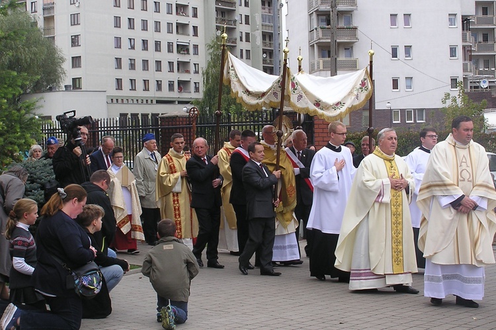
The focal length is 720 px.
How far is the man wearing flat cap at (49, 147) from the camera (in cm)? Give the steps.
Opposite edges: (53, 136), (46, 159)
Actual size ≈ 41.0 cm
Size in pixels = √((53 - 46)² + (159 - 136)²) = 24 px
Depth = focal length · actual size / size in pixels = 720 · 41.0 / 24 = 1230.0 cm
